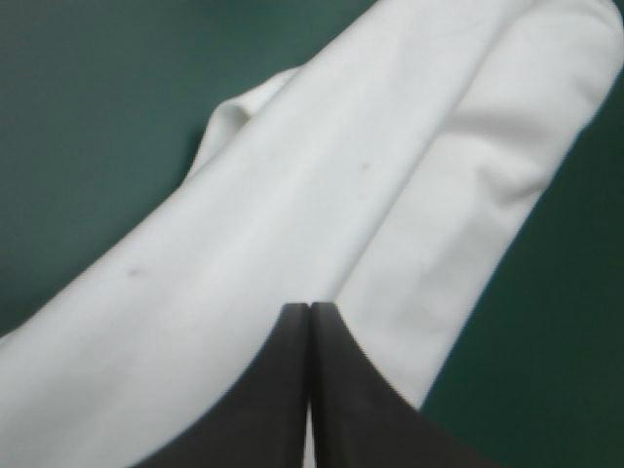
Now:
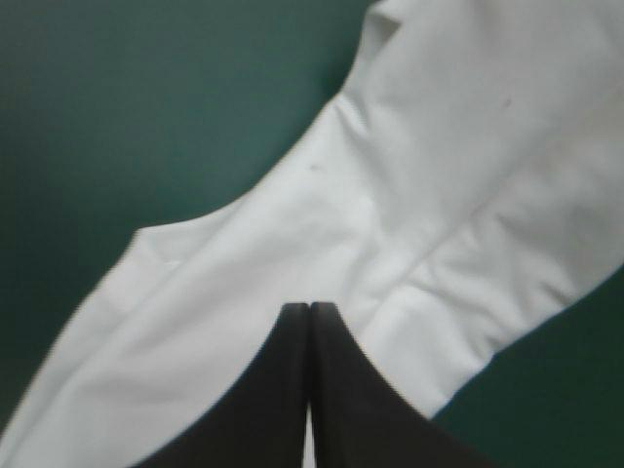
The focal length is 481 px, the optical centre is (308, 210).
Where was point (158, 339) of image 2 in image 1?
out of view
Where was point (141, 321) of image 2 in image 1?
out of view
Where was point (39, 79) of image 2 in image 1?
out of view
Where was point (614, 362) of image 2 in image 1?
[496, 449]
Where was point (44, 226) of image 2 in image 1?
out of view
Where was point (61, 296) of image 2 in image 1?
out of view
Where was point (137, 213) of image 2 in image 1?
out of view
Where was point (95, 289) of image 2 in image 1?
out of view
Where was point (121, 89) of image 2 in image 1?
out of view
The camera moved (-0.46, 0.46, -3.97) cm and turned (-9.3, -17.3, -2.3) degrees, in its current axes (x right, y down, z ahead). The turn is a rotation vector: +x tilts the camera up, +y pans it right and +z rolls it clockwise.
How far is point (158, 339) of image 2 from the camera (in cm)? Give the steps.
Same point in image 1: out of view, so can't triangulate
Depth ≈ 19.4 cm
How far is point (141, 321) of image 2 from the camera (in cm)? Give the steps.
Same point in image 1: out of view, so can't triangulate
Depth ≈ 19.3 cm
